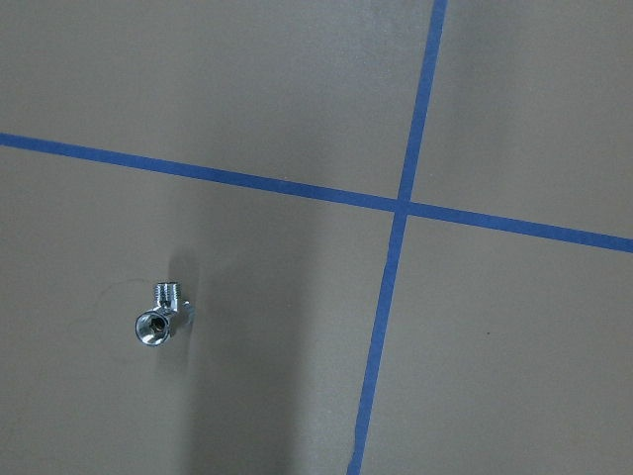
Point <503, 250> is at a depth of 14 inches.
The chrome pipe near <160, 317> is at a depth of 12 inches.
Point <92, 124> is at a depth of 15 inches.
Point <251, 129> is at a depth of 14 inches.
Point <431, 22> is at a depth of 14 inches.
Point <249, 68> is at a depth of 14 inches.
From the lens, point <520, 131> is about 14 inches away.
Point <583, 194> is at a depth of 13 inches.
